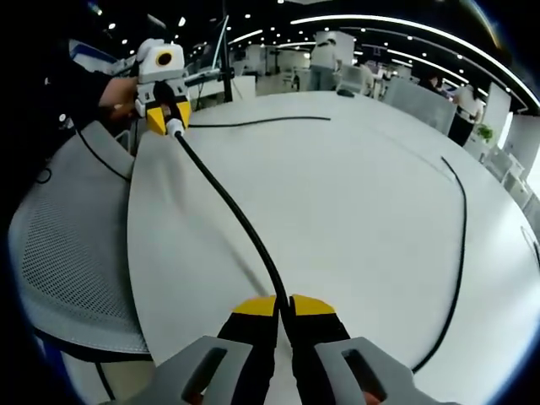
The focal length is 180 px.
Tell me the distance between the camera and the spot at [177, 267].
[a] 6.0 inches [b] 11.5 inches [c] 1.6 inches [d] 3.1 inches
a
What's the camera depth reading for the spot at [325, 313]?
[a] 3.1 inches [b] 6.0 inches [c] 1.6 inches
a
From the spot at [325, 313], how far is the spot at [391, 261]?
[a] 4.7 inches [b] 2.1 inches
a
